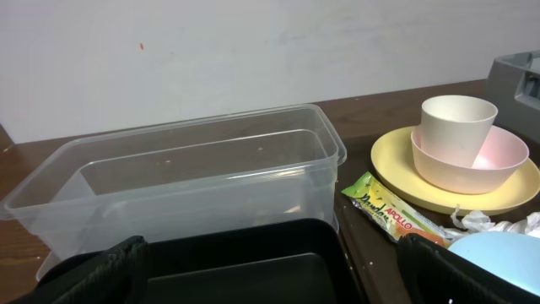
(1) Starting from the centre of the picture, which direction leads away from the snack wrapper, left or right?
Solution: Left.
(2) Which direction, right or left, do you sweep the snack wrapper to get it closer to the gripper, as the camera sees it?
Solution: Left.
